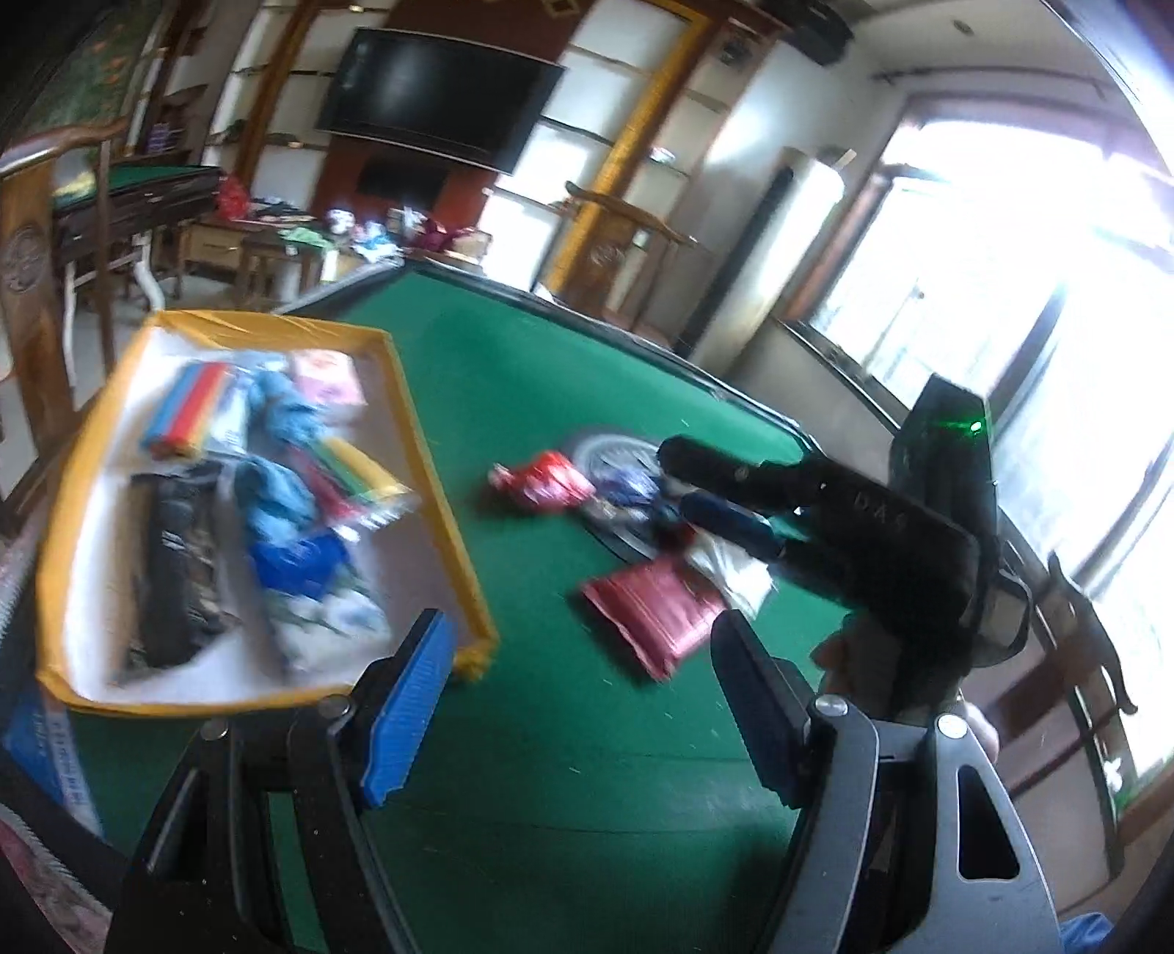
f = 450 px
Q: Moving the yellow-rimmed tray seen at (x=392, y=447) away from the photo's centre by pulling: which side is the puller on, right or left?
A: left
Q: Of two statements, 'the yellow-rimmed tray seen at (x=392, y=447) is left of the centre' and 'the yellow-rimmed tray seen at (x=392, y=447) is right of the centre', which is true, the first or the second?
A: the first
